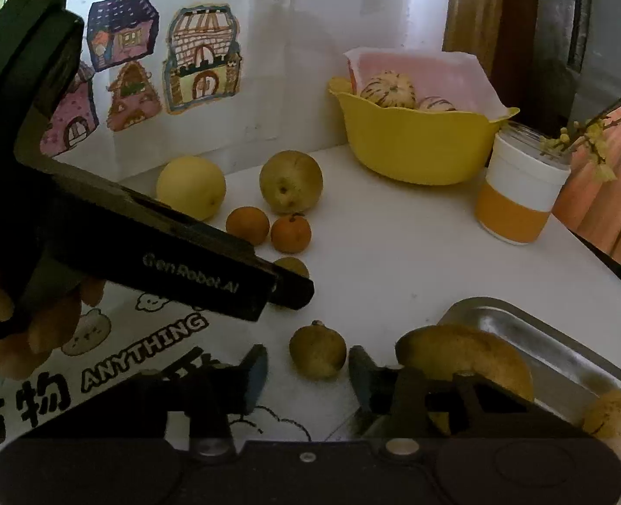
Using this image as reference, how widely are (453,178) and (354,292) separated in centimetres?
18.7

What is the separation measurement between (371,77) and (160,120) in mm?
210

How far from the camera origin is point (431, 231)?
281 millimetres

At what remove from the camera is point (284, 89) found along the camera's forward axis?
0.329 meters

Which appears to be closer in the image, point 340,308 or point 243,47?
point 340,308

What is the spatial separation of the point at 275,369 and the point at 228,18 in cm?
29.6

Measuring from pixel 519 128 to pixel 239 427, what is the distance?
1.111ft

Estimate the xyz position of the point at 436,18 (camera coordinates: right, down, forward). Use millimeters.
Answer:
(182, -344, 354)

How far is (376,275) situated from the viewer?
22.9 cm

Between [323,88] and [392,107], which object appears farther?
[323,88]

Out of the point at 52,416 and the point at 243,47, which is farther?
the point at 243,47

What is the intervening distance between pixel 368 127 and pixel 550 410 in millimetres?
283

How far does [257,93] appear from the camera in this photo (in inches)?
12.09

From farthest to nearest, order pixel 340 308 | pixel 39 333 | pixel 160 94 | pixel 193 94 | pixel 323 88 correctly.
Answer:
pixel 323 88 > pixel 193 94 > pixel 160 94 > pixel 340 308 > pixel 39 333

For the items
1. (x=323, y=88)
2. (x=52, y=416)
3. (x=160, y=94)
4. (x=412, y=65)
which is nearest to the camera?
(x=52, y=416)

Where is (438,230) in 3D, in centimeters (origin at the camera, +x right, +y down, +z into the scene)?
(11.7, -2.1, 28.2)

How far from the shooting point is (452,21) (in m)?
0.331

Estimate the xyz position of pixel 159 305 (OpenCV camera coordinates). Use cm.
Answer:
(-9.7, 3.3, 18.9)

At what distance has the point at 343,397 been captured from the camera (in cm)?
15.2

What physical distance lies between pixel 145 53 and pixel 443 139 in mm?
270

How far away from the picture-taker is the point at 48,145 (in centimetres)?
18.7

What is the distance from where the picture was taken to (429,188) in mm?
349

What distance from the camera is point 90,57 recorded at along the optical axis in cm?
17.1
